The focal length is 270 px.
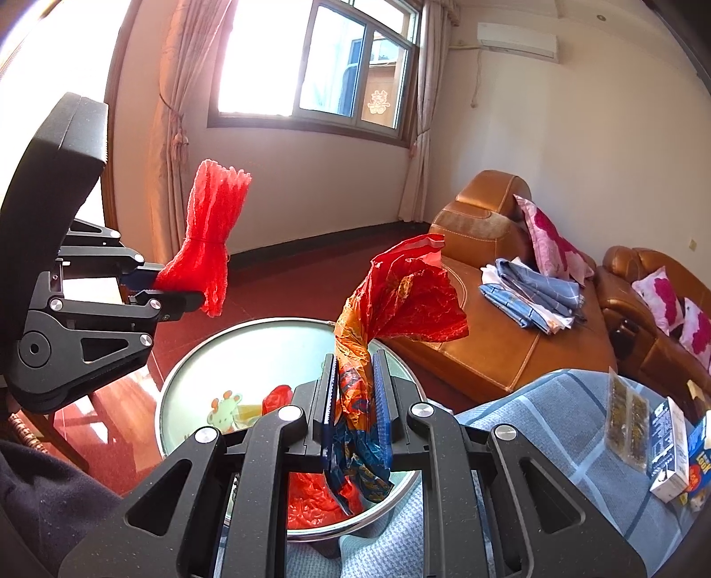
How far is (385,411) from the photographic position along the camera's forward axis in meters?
0.08

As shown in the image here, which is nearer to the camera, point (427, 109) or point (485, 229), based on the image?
point (485, 229)

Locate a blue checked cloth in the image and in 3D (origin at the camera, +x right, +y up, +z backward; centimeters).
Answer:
[556,414], at (18.9, -11.4, -18.3)

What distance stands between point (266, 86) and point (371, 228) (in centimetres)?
151.4

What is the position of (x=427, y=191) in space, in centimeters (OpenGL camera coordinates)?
(77.9, 103.3, -264.1)

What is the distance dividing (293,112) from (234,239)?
855 mm

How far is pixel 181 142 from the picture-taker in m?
0.90

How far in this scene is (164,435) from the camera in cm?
14.6

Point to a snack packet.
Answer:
(627, 418)

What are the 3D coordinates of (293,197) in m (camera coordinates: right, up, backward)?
(-0.376, 0.604, -1.668)

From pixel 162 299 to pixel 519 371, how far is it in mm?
794

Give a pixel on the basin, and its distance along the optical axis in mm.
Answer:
(249, 338), 265 mm

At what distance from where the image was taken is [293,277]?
1.62m

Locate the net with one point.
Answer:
[213, 240]

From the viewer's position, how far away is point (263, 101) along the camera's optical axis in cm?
122.0

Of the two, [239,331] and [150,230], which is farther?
[150,230]

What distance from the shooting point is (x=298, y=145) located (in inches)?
58.86

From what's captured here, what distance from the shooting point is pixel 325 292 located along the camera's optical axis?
1531 millimetres

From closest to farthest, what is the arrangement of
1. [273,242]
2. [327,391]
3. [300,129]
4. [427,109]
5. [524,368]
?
[327,391]
[524,368]
[300,129]
[273,242]
[427,109]

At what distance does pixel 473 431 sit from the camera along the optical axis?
0.07m

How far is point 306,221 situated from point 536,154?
6.833ft
